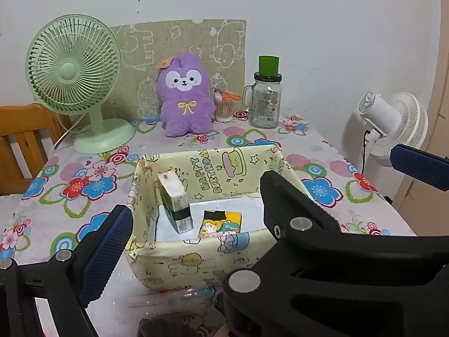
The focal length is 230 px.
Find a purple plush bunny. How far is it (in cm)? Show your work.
Location: (181, 85)
Edge pixels: (160, 98), (208, 91)
Size in the image = √((208 - 160)² + (98 - 91)²) = 49 px
Physical size ≈ 12.4 cm
Distance from the camera = focal length × physical size / size in the image = 230 × 12.4 / 49 = 58.2 cm
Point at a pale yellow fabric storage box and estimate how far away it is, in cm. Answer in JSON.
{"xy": [230, 172], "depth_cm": 33.2}
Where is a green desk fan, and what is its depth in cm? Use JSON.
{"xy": [73, 58], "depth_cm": 35.9}
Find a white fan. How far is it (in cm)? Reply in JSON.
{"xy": [399, 119], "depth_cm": 62.0}
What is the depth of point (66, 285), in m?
0.054
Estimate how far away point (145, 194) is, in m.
0.279
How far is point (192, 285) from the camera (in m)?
0.220
